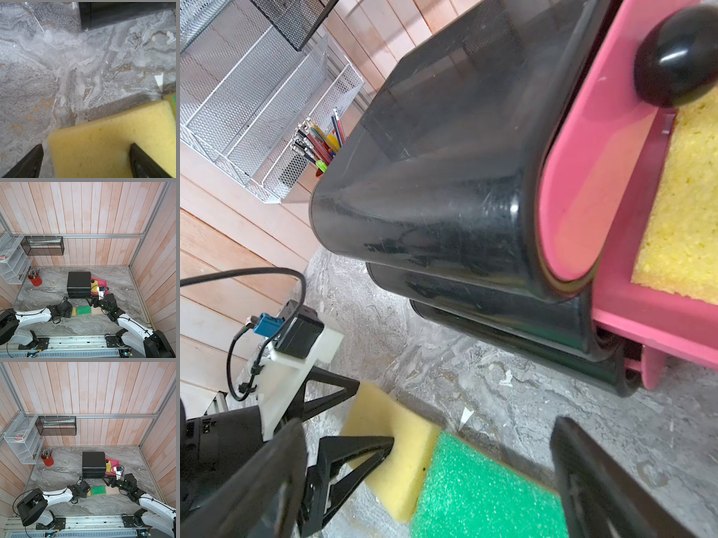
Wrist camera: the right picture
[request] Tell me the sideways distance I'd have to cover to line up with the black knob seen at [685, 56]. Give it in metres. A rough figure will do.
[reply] right: 0.09 m
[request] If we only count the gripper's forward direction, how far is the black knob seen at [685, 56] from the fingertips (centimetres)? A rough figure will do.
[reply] about 7 cm
